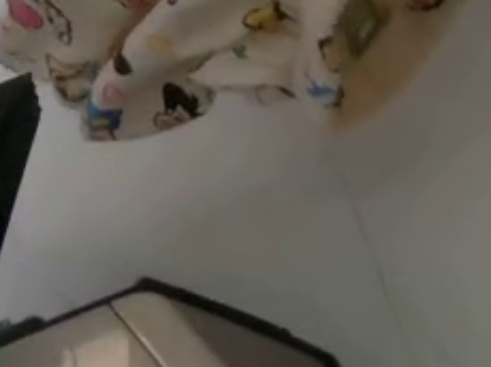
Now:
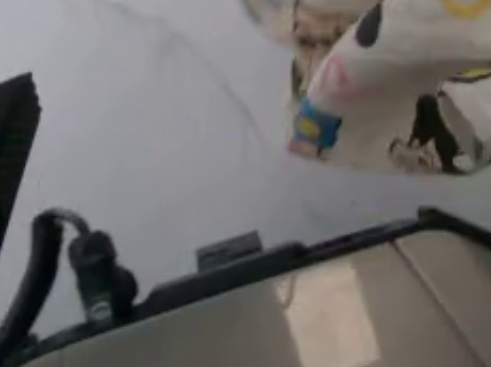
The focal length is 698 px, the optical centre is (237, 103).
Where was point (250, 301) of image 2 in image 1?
out of view
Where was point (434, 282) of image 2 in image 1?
[141, 336]
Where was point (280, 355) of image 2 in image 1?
out of view
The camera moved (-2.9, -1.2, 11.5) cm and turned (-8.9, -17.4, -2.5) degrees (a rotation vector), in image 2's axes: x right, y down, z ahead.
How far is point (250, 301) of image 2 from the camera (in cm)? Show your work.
Same point in image 1: out of view, so can't triangulate
Depth ≈ 36.7 cm
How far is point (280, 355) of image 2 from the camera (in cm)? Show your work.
Same point in image 1: out of view, so can't triangulate
Depth ≈ 36.3 cm
